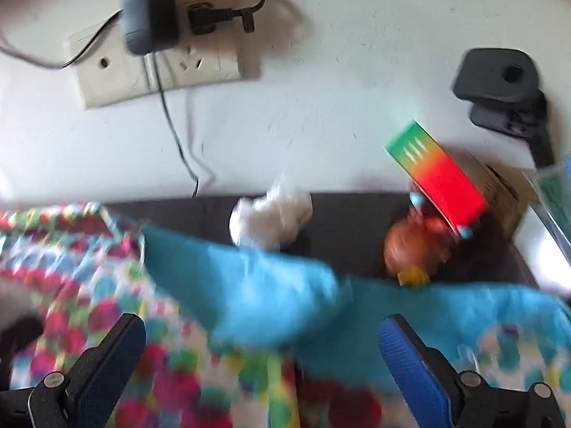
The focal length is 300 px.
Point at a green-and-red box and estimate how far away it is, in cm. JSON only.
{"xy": [437, 176], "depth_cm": 16.1}
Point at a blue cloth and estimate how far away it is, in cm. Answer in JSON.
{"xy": [263, 282], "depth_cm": 19.7}
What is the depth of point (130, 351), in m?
0.09
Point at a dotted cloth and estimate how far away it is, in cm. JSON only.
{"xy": [191, 412], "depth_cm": 14.7}
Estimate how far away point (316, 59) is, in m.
0.22
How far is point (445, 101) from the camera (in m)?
0.22
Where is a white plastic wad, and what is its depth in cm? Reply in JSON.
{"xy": [273, 214], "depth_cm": 22.1}
